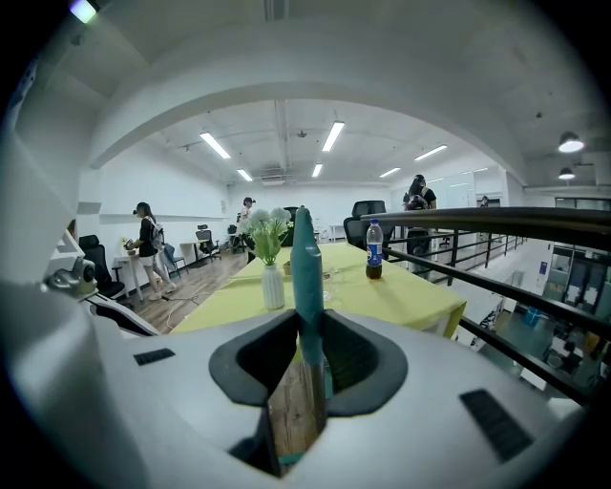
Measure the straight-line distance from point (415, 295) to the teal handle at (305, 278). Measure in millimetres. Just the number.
449
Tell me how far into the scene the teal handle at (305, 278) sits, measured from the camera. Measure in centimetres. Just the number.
9.6
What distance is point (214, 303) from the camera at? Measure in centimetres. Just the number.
39.8
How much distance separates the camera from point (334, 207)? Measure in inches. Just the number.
215.1
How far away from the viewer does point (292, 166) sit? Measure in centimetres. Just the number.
549.9
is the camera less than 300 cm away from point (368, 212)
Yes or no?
yes
